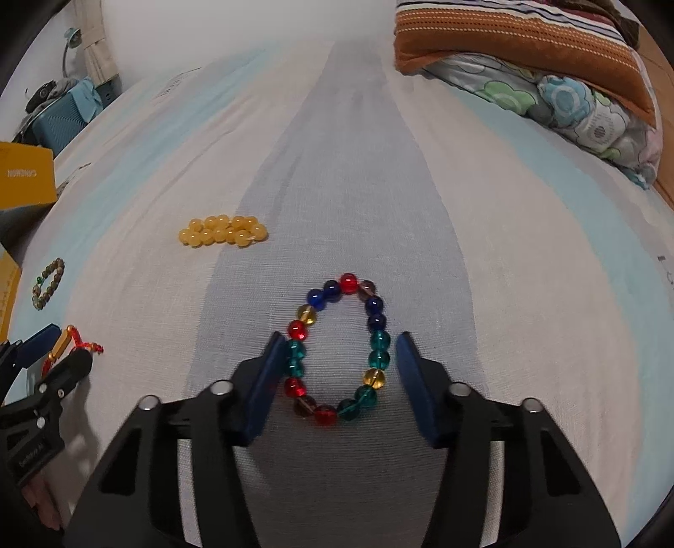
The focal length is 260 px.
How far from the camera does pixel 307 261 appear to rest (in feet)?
0.476

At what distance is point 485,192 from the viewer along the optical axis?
191mm

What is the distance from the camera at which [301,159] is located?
21.3cm

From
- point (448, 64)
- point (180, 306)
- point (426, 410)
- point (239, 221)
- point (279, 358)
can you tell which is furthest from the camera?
point (448, 64)

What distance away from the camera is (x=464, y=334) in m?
0.120

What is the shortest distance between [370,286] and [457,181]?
0.446ft

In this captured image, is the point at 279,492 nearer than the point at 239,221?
Yes

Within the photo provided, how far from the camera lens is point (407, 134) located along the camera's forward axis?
0.255m

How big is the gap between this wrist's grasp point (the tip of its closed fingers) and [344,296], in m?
0.026

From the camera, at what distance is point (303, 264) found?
0.144 meters

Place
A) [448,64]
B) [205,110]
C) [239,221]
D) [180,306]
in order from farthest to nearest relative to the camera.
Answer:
[448,64]
[205,110]
[239,221]
[180,306]

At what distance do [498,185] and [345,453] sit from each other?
0.785 ft

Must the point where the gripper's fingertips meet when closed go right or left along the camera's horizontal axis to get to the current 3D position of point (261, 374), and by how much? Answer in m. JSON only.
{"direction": "left", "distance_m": 0.030}

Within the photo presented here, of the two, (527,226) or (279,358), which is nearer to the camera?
(279,358)

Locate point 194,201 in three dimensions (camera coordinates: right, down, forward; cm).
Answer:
(-12.3, -6.0, 18.2)

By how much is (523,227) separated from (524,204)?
0.036 meters

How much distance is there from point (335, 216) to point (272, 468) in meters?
0.148

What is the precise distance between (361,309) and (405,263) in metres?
0.039

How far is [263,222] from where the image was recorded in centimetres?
16.4

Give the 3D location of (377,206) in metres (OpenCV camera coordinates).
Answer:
(0.023, -0.047, 0.173)

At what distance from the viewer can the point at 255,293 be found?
0.436 ft

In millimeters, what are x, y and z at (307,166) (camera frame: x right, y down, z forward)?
(-31, -92, 205)

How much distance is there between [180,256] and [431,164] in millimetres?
218

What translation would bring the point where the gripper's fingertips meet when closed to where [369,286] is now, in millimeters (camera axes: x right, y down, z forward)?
(12, -31, 5)

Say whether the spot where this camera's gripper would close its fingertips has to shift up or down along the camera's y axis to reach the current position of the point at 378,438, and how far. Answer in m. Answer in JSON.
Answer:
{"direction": "down", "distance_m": 0.033}

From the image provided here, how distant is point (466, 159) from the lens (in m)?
0.225

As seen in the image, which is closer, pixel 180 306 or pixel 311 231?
pixel 180 306
